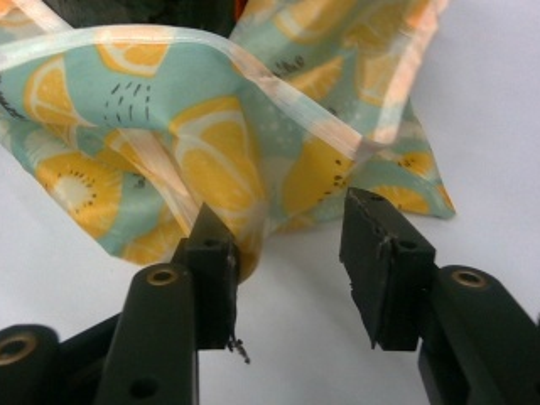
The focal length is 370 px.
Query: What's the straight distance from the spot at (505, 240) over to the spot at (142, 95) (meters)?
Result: 0.178 m
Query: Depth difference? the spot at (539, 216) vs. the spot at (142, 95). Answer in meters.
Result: 0.077 m
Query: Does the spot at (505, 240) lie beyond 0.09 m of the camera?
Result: Yes
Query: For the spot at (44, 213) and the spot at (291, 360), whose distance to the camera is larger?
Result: The spot at (44, 213)
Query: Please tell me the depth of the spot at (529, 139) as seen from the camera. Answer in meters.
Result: 0.213 m
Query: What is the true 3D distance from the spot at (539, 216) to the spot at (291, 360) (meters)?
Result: 0.144 m
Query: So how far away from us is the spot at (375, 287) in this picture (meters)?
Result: 0.083 m
